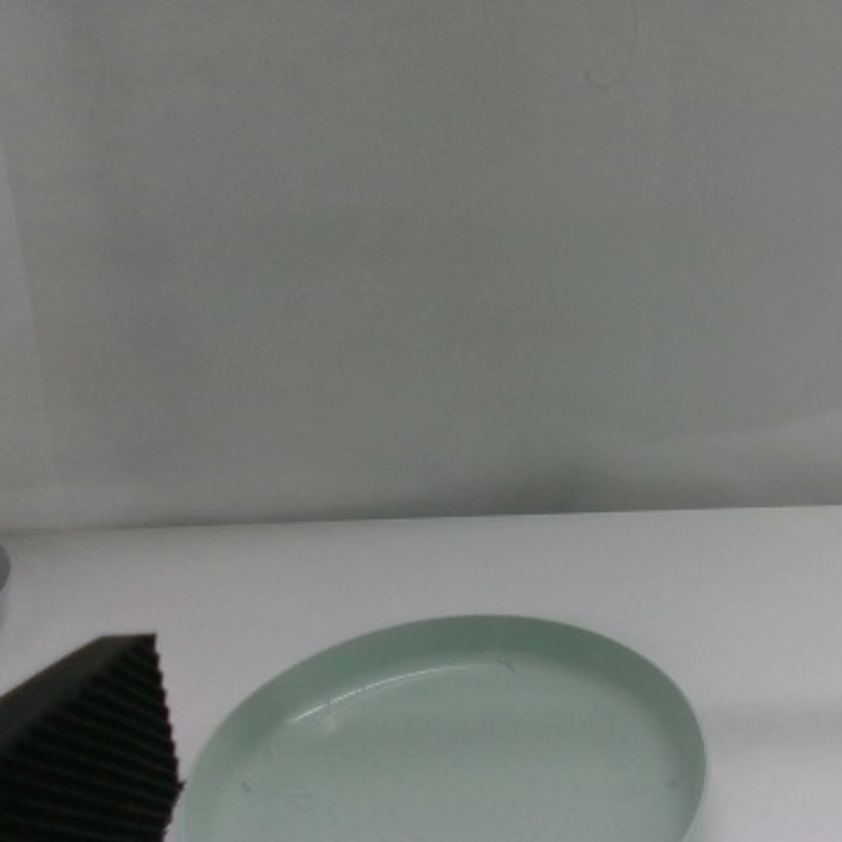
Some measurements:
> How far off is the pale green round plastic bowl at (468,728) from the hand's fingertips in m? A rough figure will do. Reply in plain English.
The Euclidean distance from the gripper fingertips to the pale green round plastic bowl is 0.33 metres.
